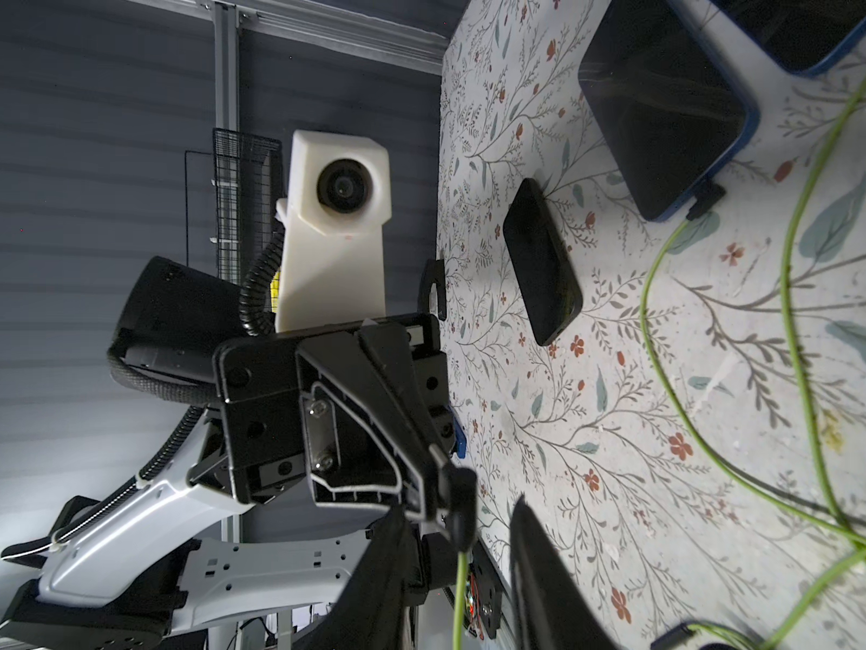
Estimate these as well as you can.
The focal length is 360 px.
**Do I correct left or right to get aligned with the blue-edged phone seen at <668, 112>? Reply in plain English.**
To line up with the blue-edged phone seen at <668, 112>, the gripper must shift right.

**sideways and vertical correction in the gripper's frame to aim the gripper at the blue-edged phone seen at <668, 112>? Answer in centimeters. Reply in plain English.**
To center the blue-edged phone seen at <668, 112> on the tool axis, the gripper moves 11.7 centimeters to the right and 9.4 centimeters up.

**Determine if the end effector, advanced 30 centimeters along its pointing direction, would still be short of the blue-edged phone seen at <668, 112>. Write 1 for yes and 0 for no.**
0

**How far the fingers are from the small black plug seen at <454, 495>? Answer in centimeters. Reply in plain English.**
Measured at the fingertips, my distance to the small black plug seen at <454, 495> is 1.0 centimeters.

